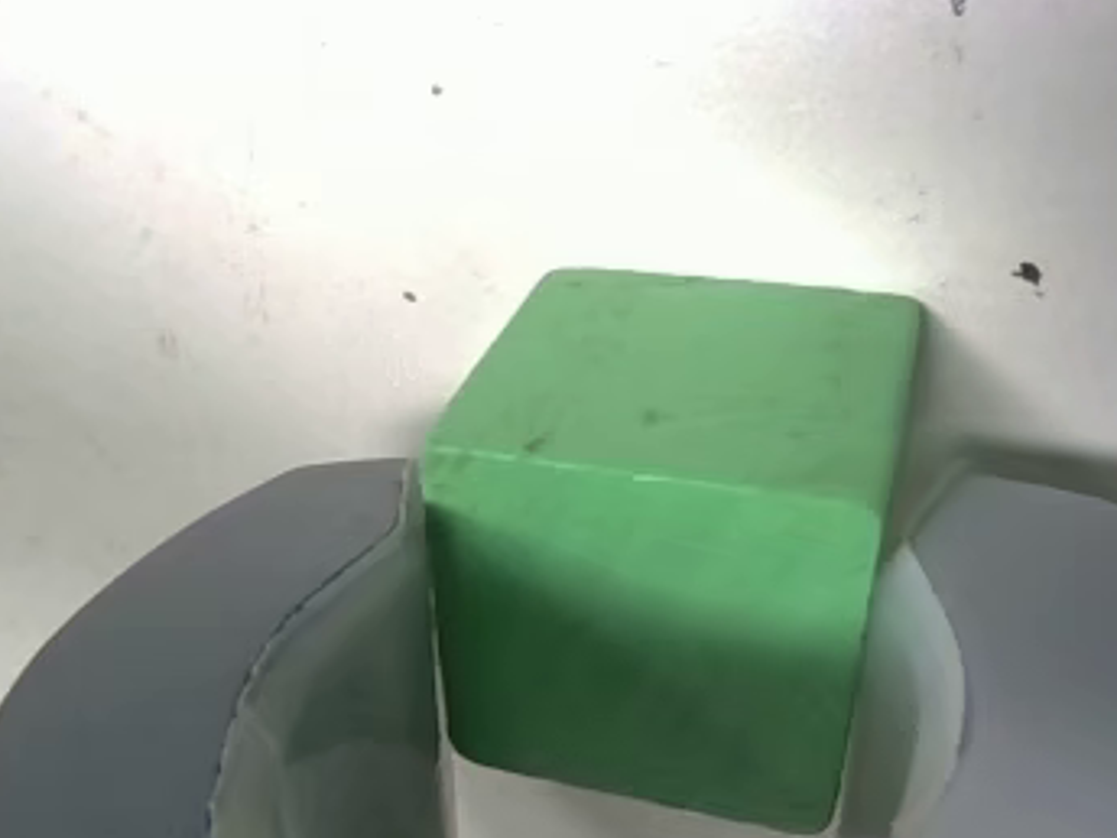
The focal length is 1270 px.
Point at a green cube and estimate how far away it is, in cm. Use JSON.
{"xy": [660, 472], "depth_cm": 10.2}
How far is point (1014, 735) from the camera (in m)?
0.075
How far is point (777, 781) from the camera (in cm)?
11.2
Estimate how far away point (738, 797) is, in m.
0.114
